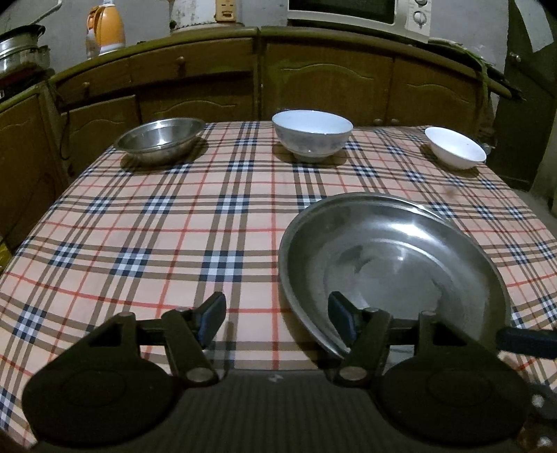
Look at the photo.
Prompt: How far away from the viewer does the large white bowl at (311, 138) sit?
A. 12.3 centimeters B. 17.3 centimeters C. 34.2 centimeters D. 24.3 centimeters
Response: C. 34.2 centimeters

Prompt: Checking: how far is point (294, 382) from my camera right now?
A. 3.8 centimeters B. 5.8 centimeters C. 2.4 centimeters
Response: B. 5.8 centimeters

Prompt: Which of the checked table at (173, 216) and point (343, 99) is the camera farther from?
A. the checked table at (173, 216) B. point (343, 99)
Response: B. point (343, 99)

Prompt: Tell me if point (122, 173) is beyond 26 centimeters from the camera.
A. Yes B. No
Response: A. Yes

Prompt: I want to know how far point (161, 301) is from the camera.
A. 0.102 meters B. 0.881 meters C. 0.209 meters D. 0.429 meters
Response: C. 0.209 meters

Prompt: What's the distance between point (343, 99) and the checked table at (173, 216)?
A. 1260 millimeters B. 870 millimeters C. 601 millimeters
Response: C. 601 millimeters

